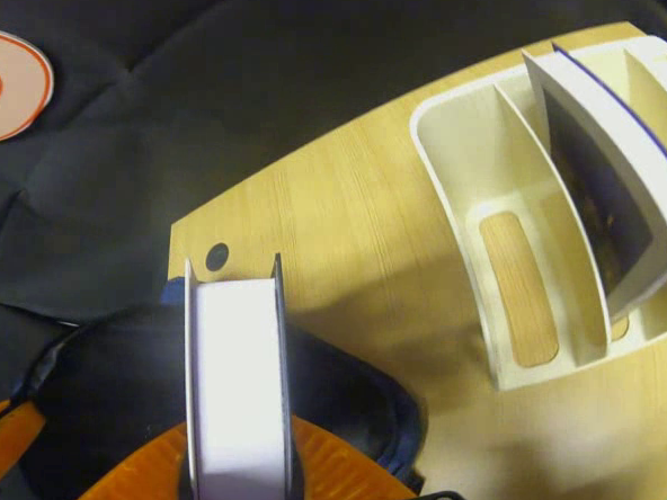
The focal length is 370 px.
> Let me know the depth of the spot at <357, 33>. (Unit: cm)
37.3
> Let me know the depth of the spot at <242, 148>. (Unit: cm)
53.9
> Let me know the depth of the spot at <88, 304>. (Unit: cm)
59.8
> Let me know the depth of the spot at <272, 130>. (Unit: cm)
51.8
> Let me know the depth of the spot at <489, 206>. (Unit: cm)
39.6
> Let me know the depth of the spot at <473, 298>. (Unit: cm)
38.5
